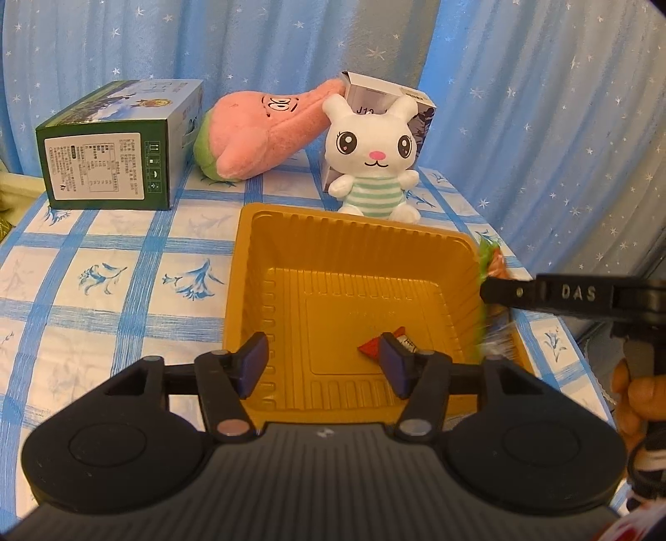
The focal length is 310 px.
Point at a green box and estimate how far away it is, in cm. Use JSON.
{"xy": [119, 149], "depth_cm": 29.9}
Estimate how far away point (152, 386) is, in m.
0.072
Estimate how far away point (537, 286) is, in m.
0.147
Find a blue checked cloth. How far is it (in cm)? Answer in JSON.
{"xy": [98, 290], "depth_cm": 26.2}
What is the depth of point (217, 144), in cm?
38.8
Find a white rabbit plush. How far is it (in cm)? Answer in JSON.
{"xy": [373, 149], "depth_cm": 36.6}
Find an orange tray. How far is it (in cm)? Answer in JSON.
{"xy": [320, 280], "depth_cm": 34.3}
